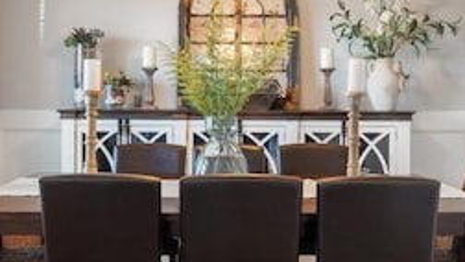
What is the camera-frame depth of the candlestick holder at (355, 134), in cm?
272.3
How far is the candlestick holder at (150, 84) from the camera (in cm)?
474.2
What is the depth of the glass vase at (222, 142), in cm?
269.9
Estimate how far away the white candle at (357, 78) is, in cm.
267.6
